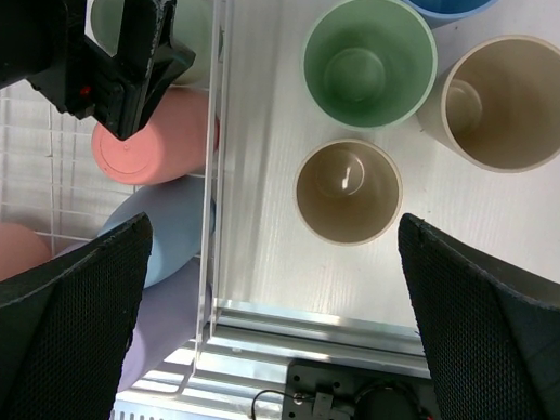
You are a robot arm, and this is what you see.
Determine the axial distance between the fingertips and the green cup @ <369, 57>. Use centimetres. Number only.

24.5

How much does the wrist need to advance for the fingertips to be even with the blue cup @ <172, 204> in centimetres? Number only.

10.9

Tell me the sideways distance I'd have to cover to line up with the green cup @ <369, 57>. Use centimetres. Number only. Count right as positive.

8.9

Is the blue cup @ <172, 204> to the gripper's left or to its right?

left

